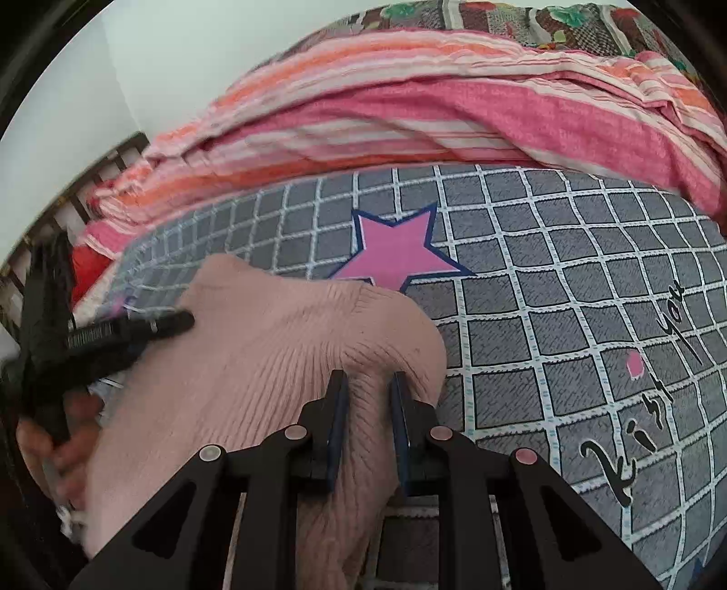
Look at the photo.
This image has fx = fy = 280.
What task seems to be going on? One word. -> Folding
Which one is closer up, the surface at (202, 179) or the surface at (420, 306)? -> The surface at (420, 306)
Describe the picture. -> A black gripper holds a piece of pinkish-beige cloth over a bed with a patterned grey cover, with striped and floral fabrics behind and a hand gripping another black device at the left.
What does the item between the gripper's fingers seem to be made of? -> Soft fabric
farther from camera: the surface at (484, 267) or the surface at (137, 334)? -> The surface at (484, 267)
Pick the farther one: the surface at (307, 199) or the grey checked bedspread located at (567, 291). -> The surface at (307, 199)
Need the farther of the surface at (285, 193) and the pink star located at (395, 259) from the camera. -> The surface at (285, 193)
